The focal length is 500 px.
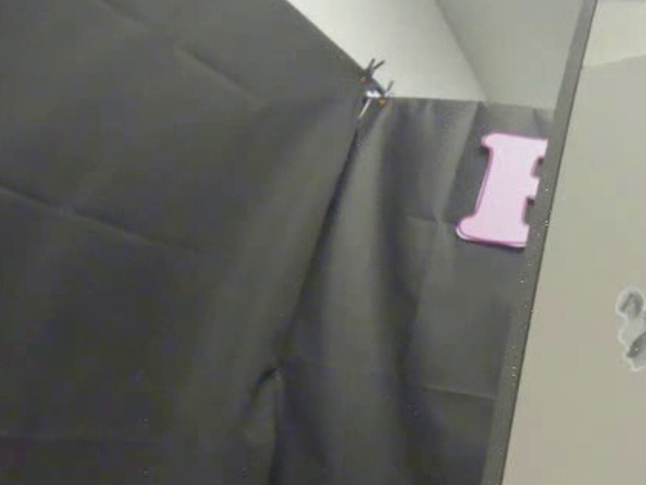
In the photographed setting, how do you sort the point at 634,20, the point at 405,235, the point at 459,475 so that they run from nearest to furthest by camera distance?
the point at 634,20, the point at 459,475, the point at 405,235

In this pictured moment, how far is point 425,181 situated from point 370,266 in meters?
0.29

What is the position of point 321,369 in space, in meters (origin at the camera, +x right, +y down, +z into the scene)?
(-0.013, 0.330, 1.133)

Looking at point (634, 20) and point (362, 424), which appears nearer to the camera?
point (634, 20)

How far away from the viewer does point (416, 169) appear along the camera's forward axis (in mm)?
1301

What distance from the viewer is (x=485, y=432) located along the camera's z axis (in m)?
0.91

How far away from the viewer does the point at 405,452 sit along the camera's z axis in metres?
0.96

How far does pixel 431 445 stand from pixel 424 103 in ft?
3.56

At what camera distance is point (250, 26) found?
3.654 ft

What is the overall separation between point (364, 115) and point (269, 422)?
101.5 centimetres

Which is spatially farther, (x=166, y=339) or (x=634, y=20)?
(x=166, y=339)

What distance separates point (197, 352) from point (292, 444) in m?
0.34

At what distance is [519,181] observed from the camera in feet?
3.75

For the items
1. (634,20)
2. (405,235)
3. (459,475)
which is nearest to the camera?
(634,20)

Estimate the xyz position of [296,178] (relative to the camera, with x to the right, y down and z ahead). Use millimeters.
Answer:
(-76, -183, 1269)

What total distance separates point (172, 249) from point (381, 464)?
0.68 meters

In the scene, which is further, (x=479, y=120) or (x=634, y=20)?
(x=479, y=120)

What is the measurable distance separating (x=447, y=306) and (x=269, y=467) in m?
0.61

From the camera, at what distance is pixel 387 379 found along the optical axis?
105.4 cm

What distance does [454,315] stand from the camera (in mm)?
1057

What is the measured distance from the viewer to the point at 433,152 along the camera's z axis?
4.297ft

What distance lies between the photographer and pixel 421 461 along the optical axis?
93.9 centimetres

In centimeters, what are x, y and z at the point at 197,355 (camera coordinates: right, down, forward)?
(-27.9, 24.3, 99.7)
